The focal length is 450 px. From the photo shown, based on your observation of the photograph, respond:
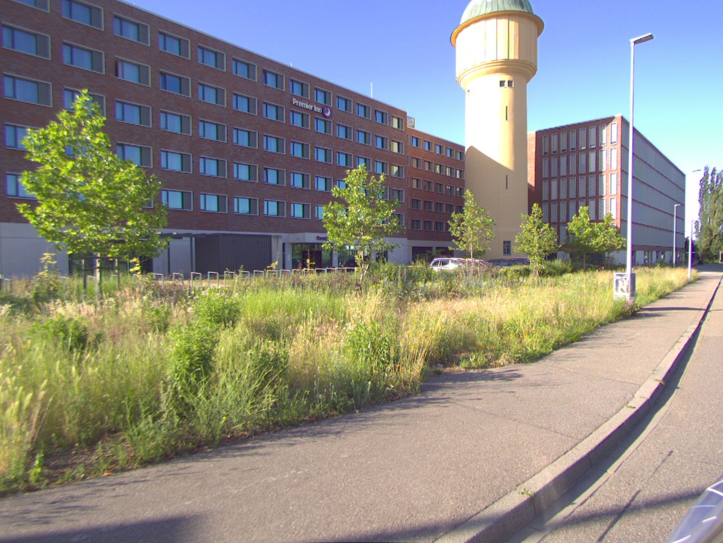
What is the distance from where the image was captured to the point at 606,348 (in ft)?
26.0

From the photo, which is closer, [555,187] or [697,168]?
[697,168]

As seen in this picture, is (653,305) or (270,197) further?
(270,197)

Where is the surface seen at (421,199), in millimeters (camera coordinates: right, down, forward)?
(9210, -10563, 68496)

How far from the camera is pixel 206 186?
126ft

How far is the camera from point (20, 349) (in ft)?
13.9

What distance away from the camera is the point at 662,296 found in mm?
19926

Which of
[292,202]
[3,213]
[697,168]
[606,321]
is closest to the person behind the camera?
[606,321]

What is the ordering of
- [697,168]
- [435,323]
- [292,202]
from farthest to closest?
[292,202]
[697,168]
[435,323]

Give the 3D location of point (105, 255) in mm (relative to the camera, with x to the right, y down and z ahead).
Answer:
(-6757, -414, 11847)

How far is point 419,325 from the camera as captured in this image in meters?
7.27

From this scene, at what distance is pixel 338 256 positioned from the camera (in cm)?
4992

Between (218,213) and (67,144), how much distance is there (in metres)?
28.6

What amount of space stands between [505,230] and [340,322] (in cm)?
5547

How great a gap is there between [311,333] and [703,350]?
23.8 ft

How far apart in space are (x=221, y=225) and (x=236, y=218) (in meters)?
1.59

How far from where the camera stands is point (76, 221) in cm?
1063

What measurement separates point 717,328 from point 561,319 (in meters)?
4.27

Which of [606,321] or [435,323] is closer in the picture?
[435,323]

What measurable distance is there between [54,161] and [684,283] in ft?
110

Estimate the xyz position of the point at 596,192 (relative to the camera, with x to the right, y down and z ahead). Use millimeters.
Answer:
(34076, -11088, 64927)

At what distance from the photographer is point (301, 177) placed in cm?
4641

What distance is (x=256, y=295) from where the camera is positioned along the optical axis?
8622 mm
